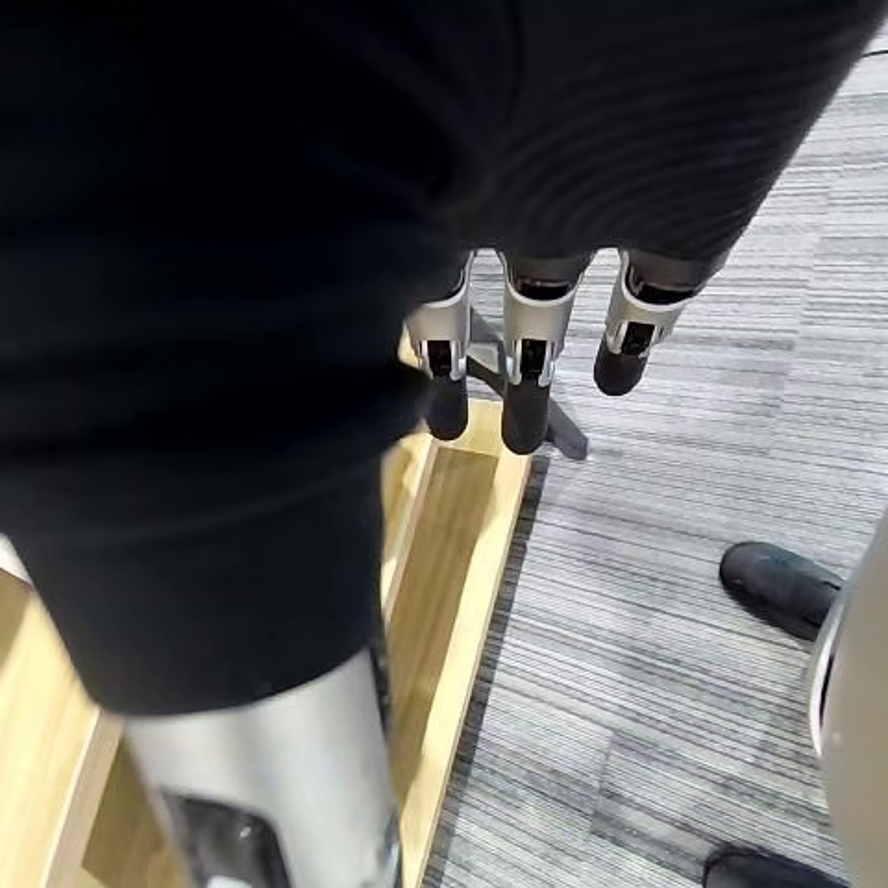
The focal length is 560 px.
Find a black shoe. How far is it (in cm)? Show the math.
Position in the image: (772, 581)
Edges: (758, 617), (792, 553)
Apparent size = √((792 - 758)² + (617 - 553)²) = 72 px
Actual size ≈ 6.7 cm
Depth = focal length × actual size / apparent size = 560 × 6.7 / 72 = 52.1 cm
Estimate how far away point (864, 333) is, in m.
0.534
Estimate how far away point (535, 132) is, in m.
0.061
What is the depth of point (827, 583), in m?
0.487
